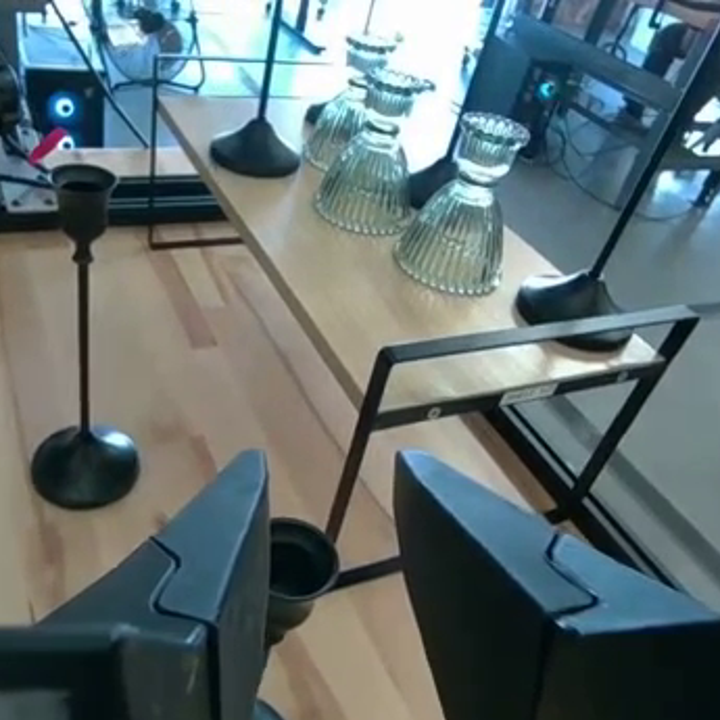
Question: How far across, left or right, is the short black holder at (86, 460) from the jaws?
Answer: 13.4 cm left.

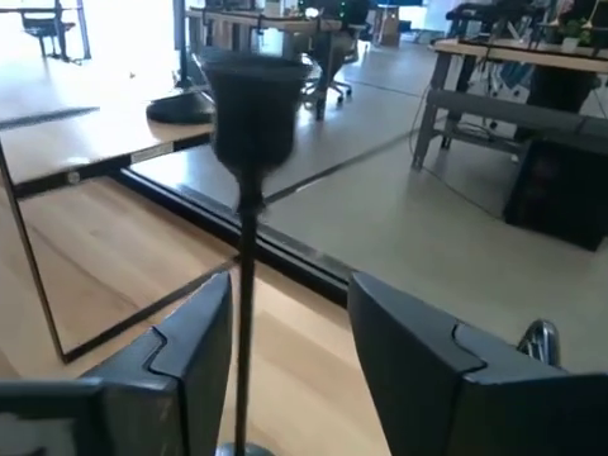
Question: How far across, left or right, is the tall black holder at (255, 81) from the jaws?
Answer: 1.2 cm left.

